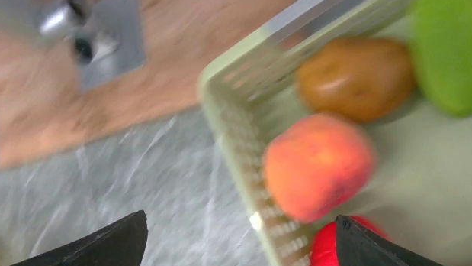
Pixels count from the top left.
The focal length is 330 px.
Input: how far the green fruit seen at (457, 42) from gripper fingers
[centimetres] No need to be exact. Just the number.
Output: 19
